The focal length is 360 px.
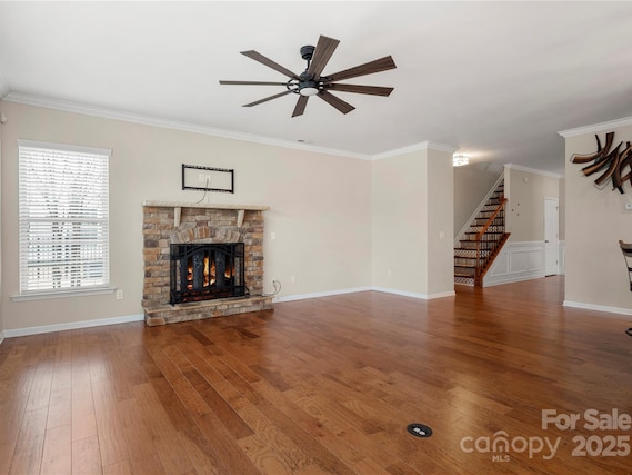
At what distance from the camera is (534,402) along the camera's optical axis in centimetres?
248

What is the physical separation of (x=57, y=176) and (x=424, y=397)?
14.8 feet

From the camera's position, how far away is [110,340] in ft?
12.2

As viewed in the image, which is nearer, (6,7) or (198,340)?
(6,7)

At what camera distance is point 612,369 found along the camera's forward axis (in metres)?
3.07

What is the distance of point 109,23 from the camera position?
2611 mm

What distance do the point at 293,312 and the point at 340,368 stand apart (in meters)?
2.20

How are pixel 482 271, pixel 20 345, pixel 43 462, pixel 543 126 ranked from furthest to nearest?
pixel 482 271
pixel 543 126
pixel 20 345
pixel 43 462

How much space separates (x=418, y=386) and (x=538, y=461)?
36.2 inches

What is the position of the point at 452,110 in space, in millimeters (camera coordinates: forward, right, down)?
(4559, 1709, -1591)

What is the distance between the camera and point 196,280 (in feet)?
16.2

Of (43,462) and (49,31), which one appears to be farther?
(49,31)

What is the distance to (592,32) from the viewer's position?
2843 mm

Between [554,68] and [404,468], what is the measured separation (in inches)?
144

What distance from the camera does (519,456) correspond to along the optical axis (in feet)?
6.21

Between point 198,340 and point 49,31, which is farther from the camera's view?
point 198,340

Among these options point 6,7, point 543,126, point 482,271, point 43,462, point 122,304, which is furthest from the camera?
point 482,271

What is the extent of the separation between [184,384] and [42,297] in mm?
2546

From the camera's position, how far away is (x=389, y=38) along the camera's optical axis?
2.85 m

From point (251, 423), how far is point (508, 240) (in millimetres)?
7810

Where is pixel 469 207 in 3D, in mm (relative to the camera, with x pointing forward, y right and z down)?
(8865, 3722, -731)

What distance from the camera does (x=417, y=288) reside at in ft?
20.7

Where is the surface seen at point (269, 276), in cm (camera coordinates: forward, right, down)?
(575, -76, 63)
